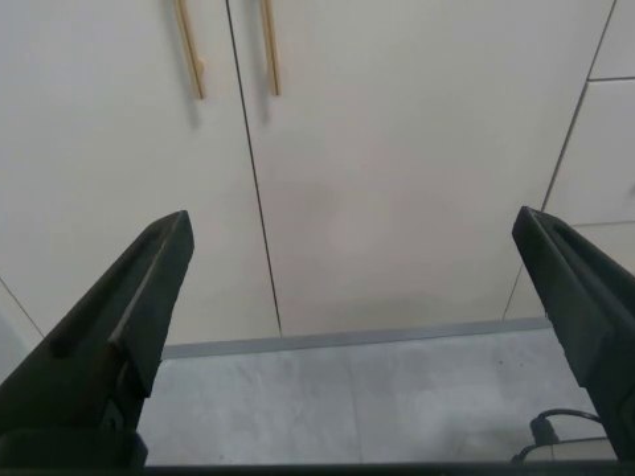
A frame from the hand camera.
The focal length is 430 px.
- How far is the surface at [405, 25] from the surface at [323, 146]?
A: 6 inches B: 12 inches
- A
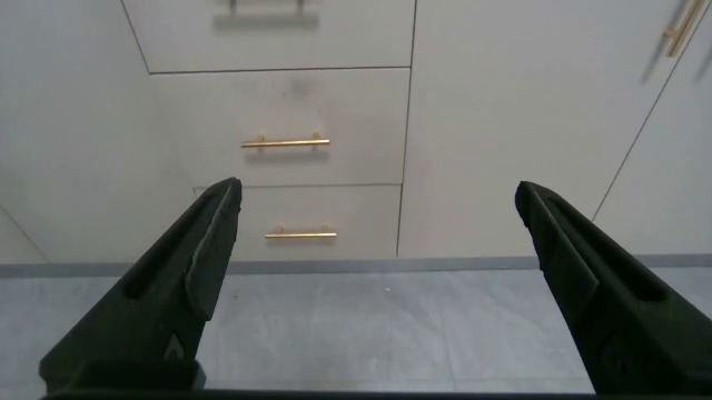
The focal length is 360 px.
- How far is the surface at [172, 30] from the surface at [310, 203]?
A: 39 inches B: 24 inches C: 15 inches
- C
